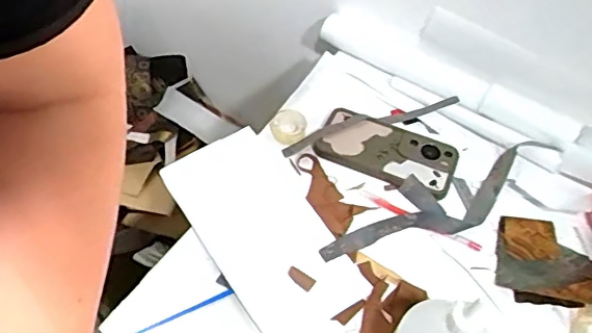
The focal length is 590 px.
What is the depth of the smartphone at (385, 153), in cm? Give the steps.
Opposite edges: (324, 123), (455, 169)
Actual size parallel to the image plane ≈ 16.5 cm
Size in the image = √((455 − 324)² + (169 − 123)²) = 139 px
Distance = focal length × actual size ÷ size in the image = 590 × 16.5 ÷ 139 = 70.0 cm
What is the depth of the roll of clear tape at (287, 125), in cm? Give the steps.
Opposite edges: (268, 125), (306, 125)
Actual size parallel to the image plane ≈ 4.6 cm
Size in the image = 306 − 268 = 38 px
Distance = focal length × actual size ÷ size in the image = 590 × 4.6 ÷ 38 = 71.4 cm
